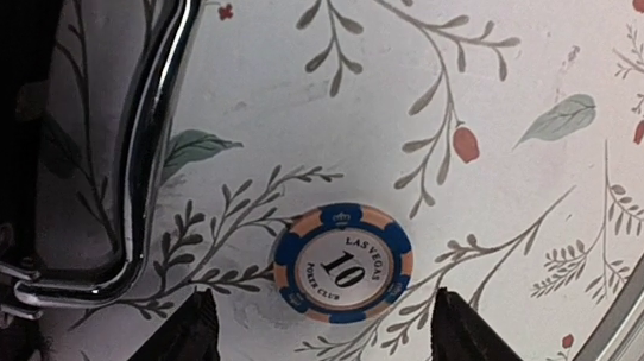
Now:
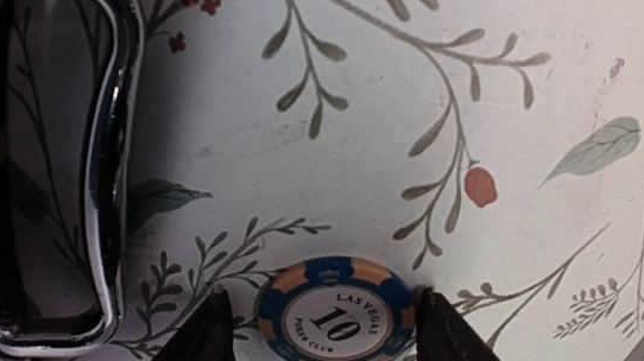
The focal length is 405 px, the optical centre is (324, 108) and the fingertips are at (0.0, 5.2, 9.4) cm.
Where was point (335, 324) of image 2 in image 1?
[343, 269]
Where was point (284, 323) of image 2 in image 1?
[297, 269]
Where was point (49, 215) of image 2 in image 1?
[78, 168]
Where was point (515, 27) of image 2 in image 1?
[492, 16]
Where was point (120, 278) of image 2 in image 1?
[147, 226]
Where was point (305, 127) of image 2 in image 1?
[328, 86]
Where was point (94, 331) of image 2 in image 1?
[115, 280]
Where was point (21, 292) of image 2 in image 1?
[34, 250]
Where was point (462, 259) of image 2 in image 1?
[451, 210]
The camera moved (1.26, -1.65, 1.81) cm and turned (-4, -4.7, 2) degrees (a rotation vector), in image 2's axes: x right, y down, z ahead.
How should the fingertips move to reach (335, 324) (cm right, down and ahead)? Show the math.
Match in image 1: (343, 269)
Lens distortion: too large to triangulate
Depth ≈ 9.3 cm
Right of the camera ≈ 0.3 cm
Down from the camera ≈ 5.5 cm
Offset = (right, down, depth) - fingertips = (0.3, 5.5, 9.3) - (0.0, 5.2, 9.4) = (0.3, 0.3, -0.1) cm
Between the fingers? yes
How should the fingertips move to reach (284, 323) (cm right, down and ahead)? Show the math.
Match in image 1: (297, 269)
Lens distortion: too large to triangulate
Depth ≈ 9.3 cm
Right of the camera ≈ -1.0 cm
Down from the camera ≈ 5.5 cm
Offset = (right, down, depth) - fingertips = (-1.0, 5.5, 9.3) - (0.0, 5.2, 9.4) = (-1.0, 0.3, -0.1) cm
Between the fingers? yes
